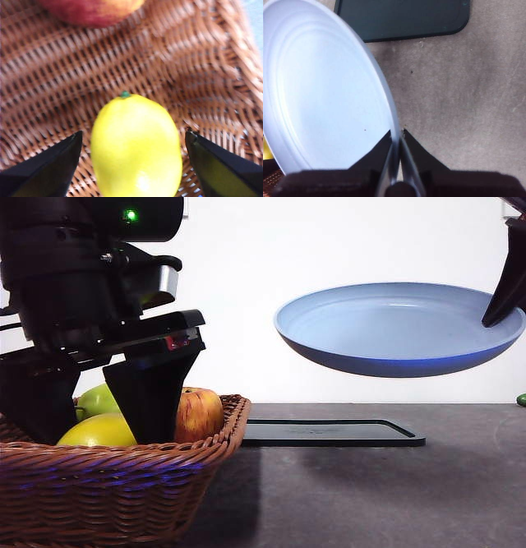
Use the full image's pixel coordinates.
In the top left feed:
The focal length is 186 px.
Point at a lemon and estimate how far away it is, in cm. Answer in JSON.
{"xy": [136, 151], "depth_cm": 10.3}
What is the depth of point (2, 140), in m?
0.134
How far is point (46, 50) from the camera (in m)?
0.137
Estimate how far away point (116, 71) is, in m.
0.147
